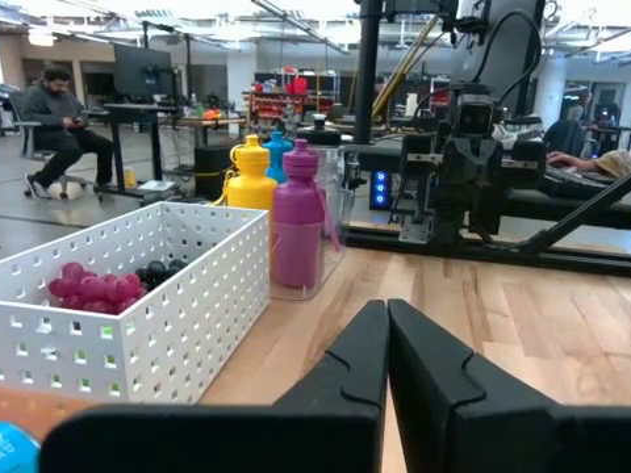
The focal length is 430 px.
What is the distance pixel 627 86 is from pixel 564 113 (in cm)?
73.1

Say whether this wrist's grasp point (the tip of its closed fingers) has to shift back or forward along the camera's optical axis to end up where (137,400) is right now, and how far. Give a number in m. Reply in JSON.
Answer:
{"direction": "forward", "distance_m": 0.170}

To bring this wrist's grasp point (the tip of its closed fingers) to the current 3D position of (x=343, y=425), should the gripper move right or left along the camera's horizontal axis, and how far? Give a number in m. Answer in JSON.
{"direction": "left", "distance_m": 0.017}

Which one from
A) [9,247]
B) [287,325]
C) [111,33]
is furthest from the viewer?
[111,33]

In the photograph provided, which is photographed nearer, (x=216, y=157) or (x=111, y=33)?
(x=216, y=157)

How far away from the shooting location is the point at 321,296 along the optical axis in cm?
57.5

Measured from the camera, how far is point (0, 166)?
558.7cm

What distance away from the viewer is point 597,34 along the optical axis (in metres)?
4.30

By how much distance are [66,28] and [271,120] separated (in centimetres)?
285.0

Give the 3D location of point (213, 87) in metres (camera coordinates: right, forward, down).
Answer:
(-1.233, 5.345, -1.828)

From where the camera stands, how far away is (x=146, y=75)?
435.8cm

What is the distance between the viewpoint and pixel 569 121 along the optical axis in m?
4.14

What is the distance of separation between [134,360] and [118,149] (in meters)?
4.87

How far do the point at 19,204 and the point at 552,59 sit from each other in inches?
222.43

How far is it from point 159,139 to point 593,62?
489.8cm

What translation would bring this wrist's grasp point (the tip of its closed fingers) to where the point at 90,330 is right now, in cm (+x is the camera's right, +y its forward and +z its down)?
(-15.0, 15.1, 3.5)

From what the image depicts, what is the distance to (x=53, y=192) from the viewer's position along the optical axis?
181.26 inches

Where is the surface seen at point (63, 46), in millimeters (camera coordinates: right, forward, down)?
(-3107, 5532, -2358)

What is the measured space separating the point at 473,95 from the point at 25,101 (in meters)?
4.95

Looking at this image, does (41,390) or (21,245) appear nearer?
(41,390)

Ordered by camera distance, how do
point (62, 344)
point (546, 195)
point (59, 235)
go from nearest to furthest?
point (62, 344)
point (546, 195)
point (59, 235)

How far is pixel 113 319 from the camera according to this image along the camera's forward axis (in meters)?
0.26

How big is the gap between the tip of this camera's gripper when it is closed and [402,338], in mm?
25

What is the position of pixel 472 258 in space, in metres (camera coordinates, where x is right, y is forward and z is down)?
(0.275, 0.723, 0.038)

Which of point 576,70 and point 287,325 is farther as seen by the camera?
point 576,70

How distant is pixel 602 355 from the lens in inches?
17.28

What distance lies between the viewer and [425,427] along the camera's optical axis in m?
0.07
